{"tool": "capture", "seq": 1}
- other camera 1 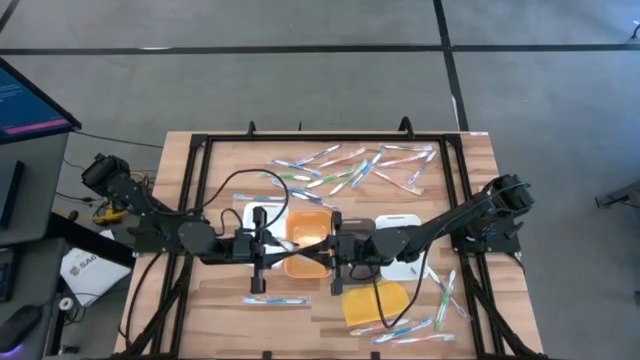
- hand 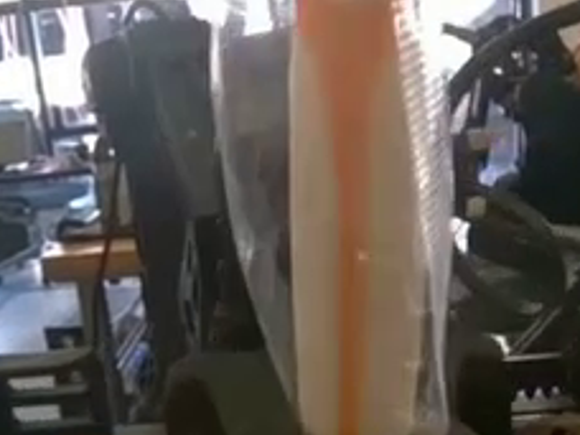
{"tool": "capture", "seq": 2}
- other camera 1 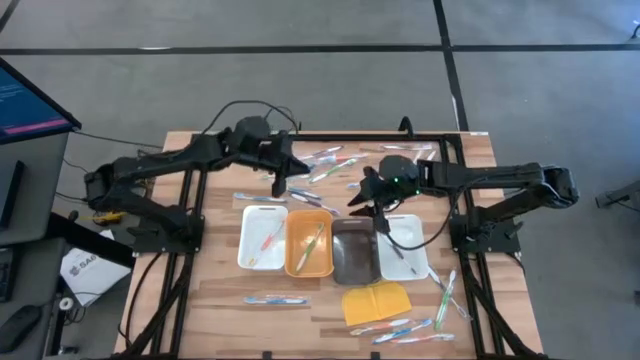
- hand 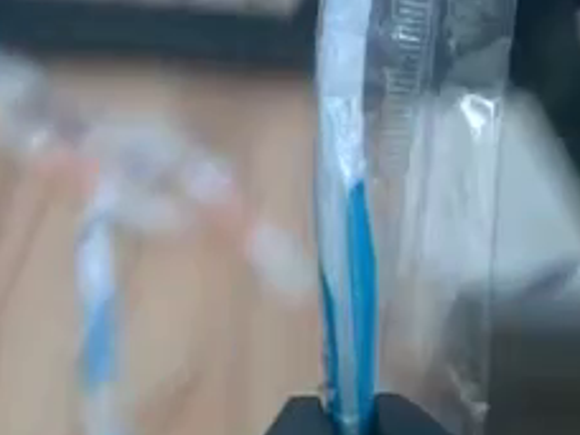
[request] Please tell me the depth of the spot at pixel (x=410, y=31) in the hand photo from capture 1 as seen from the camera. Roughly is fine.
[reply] 8 cm
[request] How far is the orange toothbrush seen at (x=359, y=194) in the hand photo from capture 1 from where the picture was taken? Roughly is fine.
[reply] 8 cm
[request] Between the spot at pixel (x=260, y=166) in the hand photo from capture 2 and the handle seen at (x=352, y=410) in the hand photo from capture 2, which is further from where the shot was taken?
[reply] The spot at pixel (x=260, y=166) in the hand photo from capture 2
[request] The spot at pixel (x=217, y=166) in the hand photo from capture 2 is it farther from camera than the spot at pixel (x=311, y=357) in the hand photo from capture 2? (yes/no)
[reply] Yes
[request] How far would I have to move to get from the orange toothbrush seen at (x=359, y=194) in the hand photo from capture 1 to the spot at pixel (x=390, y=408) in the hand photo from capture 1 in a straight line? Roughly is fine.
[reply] 2 cm
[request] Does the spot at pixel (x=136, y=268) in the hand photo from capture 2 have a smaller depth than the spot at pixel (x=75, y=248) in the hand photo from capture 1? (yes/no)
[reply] Yes
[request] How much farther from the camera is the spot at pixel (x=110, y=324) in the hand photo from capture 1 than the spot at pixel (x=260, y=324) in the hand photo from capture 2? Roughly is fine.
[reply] 169 cm
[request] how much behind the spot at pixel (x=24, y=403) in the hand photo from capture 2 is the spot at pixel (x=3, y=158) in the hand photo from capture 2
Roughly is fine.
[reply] 13 cm
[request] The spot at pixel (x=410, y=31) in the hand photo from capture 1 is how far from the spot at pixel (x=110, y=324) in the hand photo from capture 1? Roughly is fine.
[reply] 214 cm
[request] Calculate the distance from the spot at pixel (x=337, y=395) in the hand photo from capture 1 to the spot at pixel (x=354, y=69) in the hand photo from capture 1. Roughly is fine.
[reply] 3 cm
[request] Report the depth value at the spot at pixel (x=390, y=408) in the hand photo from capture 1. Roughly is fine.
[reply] 9 cm
